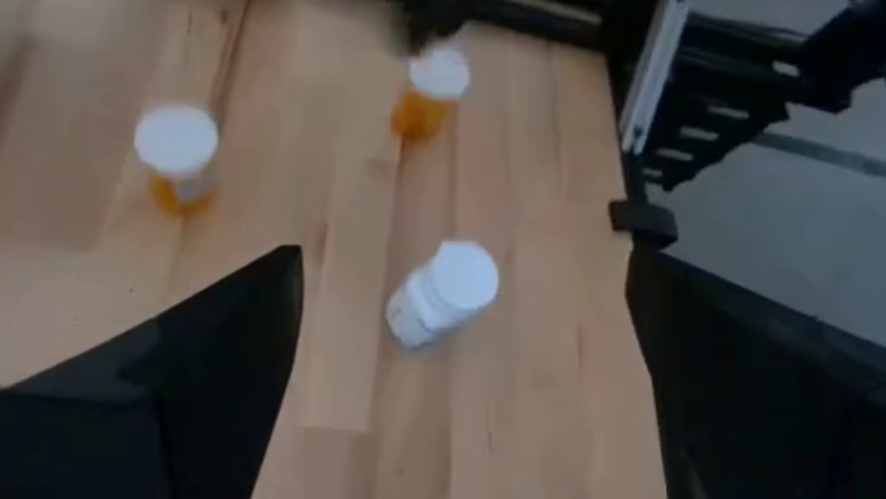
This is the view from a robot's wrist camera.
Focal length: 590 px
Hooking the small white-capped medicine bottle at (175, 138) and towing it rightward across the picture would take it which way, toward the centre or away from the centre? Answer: toward the centre
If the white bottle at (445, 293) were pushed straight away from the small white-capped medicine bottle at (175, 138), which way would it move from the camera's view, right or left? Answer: right
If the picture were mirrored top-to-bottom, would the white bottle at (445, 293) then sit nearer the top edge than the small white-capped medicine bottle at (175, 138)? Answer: yes
